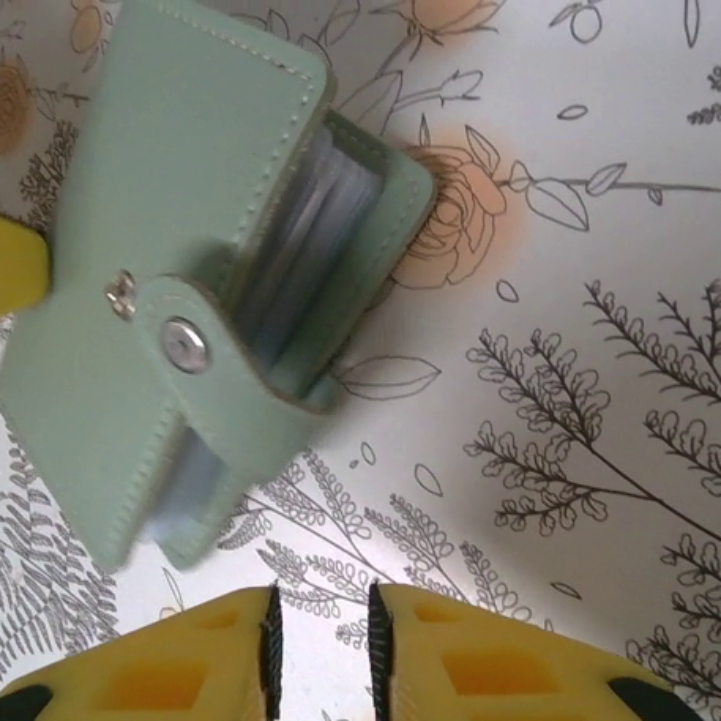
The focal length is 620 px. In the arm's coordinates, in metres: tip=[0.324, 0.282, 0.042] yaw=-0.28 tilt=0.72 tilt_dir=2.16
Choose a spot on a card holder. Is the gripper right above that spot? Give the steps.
Card holder: pixel (130, 366)
Going straight down, the gripper lands at: (408, 563)
Error right in the image ≈ -0.046 m
Error up in the image ≈ 0.039 m
Image right, in the arm's axes = (cos(yaw), sin(yaw)) = (cos(-0.28), sin(-0.28)) = (0.961, -0.276)
Image up, in the arm's axes = (-sin(yaw), cos(yaw)) = (0.276, 0.961)
Move = error right · image right + error up · image up = -0.046 · (0.961, -0.276) + 0.039 · (0.276, 0.961) = (-0.033, 0.050) m
New position = tip + move = (0.324, 0.282) + (-0.033, 0.050) = (0.291, 0.332) m
Distance to move = √((-0.033)² + 0.050²) = 0.060 m
Lined up (within 0.02 m)? 0.060 ≥ 0.02, so no
